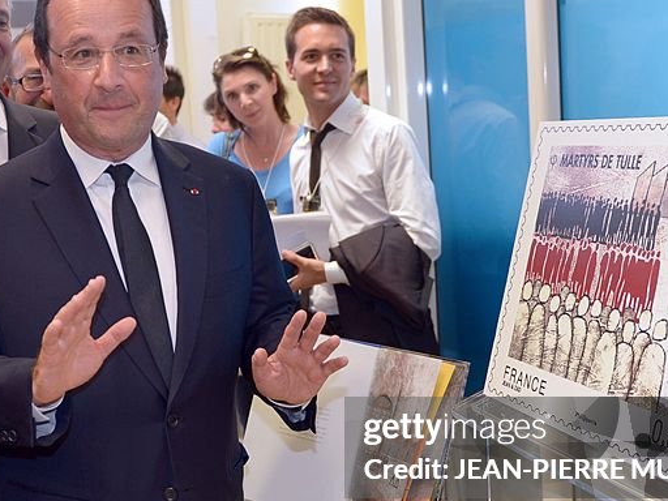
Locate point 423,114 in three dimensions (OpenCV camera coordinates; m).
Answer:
(0.26, -0.41, 3.05)

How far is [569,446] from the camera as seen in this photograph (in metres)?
1.49

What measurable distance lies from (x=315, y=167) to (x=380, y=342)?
1.81ft

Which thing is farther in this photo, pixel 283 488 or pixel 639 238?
pixel 283 488

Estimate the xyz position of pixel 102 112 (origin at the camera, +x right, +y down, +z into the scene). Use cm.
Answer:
(-34, -20, 144)

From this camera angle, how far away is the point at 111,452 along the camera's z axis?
1395mm

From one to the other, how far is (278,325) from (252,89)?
1897 millimetres

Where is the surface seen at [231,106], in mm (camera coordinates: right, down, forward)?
(-352, -492, 3397)

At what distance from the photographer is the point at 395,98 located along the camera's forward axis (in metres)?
3.05

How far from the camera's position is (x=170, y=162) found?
155 centimetres

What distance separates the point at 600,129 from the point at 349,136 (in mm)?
1270

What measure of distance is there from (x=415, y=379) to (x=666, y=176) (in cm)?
49

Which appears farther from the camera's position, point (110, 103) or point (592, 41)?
point (592, 41)

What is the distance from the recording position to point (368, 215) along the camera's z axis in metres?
2.83

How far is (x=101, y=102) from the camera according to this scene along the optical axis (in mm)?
1434

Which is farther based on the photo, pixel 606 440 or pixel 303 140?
pixel 303 140

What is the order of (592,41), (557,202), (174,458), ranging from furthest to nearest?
(592,41)
(557,202)
(174,458)

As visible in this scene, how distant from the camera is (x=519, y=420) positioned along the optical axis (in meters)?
1.59

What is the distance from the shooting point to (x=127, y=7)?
1461 millimetres

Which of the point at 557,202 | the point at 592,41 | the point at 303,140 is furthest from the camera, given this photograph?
the point at 303,140

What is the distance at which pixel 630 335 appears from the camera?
1448 mm

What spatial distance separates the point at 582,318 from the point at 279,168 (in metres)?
1.98

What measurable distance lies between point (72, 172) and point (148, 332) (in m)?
0.27
